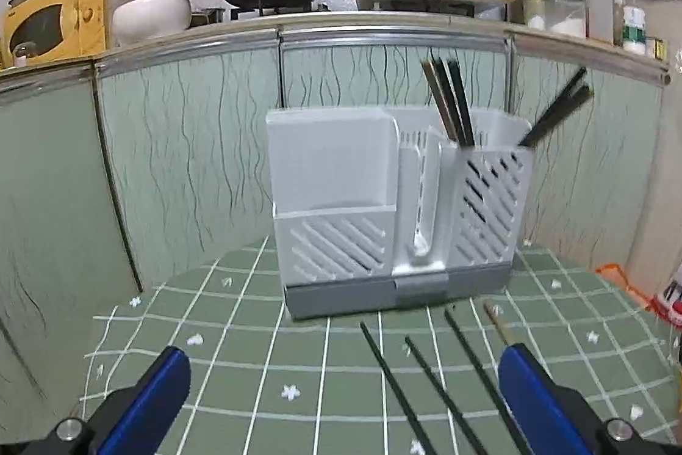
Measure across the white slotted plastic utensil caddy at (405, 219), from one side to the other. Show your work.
Actual size ≈ 19.6 cm
Opposite edges: (397, 108), (412, 305)
Size in the image = √((412 − 397)² + (305 − 108)²) = 198 px
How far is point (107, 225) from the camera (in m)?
0.80
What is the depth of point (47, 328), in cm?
57.1
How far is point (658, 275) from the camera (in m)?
0.69
